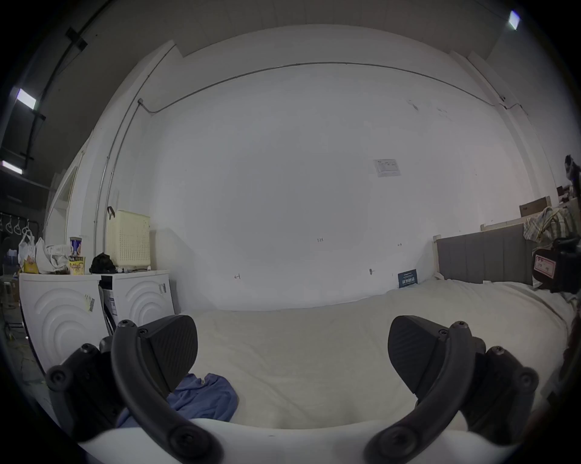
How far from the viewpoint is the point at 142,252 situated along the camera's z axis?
3.661 feet

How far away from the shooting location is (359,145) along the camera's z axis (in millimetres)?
1276

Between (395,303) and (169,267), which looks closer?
(395,303)

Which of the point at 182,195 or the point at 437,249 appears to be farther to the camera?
the point at 182,195

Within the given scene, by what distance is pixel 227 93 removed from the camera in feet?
5.06

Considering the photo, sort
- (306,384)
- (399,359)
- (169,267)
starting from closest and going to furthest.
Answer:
1. (399,359)
2. (306,384)
3. (169,267)

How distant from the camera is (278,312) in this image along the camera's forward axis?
1.03 meters

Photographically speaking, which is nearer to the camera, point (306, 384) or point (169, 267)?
point (306, 384)

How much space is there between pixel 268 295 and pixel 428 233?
1.36 meters

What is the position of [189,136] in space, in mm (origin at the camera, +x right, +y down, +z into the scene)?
(-1103, -1046, 1489)

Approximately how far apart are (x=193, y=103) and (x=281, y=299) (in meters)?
2.49

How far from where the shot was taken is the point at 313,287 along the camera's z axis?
45.98 inches

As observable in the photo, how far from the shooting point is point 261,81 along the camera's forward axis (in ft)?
4.98

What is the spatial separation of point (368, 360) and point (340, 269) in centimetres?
78.7

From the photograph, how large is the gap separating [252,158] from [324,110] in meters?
0.83

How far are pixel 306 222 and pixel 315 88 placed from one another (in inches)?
59.03

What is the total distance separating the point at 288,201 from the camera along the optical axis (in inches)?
50.05

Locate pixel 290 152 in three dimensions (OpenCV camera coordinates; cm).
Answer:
(-0.7, -66.6, 132.7)

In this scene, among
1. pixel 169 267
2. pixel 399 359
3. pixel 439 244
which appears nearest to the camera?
pixel 399 359

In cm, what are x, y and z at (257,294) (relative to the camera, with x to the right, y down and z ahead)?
(-24.1, 45.3, 120.1)

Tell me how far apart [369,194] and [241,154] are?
3.692 feet

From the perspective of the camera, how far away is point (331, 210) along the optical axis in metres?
1.23

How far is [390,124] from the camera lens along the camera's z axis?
1.27m
